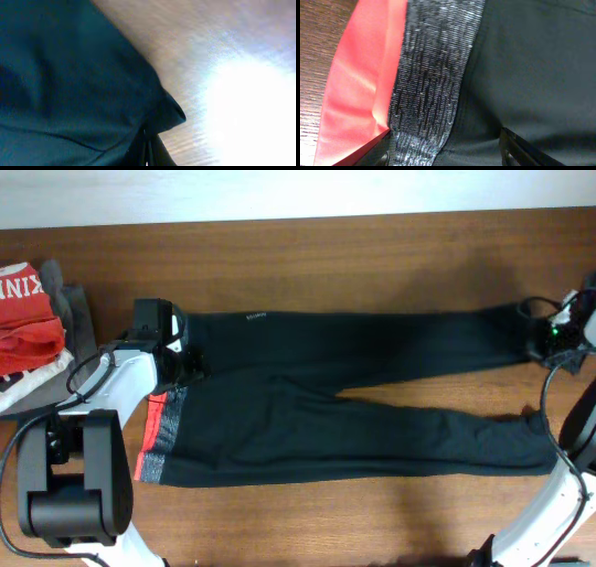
Image-frame vertical shift to point the fingers at the grey waistband @ 434,69: Up.
the grey waistband @ 434,69 forward distance from tips along the approach axis: 18 mm.
the grey waistband @ 434,69 offset from gripper (L/R): Left 8 mm.
